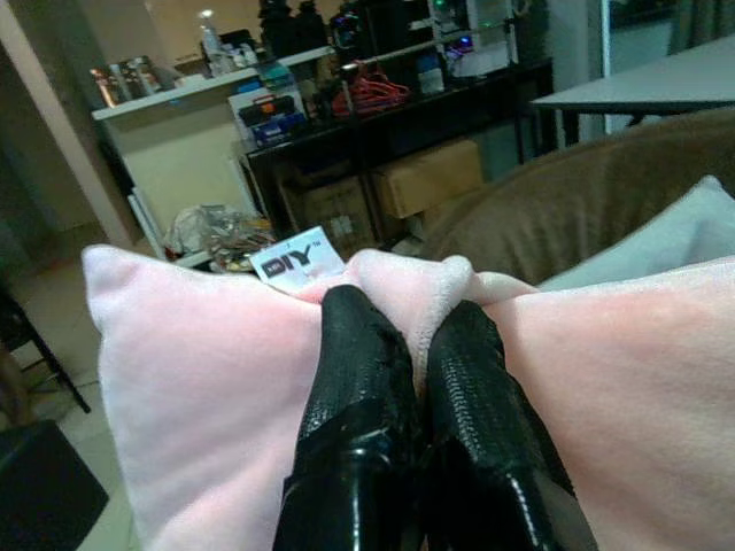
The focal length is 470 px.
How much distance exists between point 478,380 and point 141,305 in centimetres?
8.7

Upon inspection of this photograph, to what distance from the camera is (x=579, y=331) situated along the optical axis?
8.7 cm

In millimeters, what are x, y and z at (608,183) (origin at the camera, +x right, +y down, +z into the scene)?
(374, -136, 722)

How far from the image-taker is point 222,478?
10.5cm

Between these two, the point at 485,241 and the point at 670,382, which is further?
the point at 485,241

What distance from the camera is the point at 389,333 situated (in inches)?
2.84

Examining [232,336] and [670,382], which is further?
[232,336]

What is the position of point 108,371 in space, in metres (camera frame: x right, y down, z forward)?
(-0.064, 0.025, 0.115)

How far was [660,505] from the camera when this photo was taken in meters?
0.079

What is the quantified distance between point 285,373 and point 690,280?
0.261 ft

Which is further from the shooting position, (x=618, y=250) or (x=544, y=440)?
(x=618, y=250)

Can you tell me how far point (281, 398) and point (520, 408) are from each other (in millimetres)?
57

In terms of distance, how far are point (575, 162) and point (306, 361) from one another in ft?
2.558

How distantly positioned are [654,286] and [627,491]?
37mm

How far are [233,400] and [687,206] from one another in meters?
0.648

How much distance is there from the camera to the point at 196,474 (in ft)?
0.352

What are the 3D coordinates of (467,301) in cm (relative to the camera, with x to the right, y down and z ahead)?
(1.8, 0.6, 8.3)

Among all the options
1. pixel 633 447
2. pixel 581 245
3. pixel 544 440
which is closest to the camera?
pixel 544 440

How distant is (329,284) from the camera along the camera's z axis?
0.333 feet

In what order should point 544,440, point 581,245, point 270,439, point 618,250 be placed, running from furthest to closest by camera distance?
point 581,245, point 618,250, point 270,439, point 544,440

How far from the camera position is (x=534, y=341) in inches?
3.56

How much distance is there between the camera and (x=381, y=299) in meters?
0.090

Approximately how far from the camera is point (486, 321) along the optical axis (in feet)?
0.251
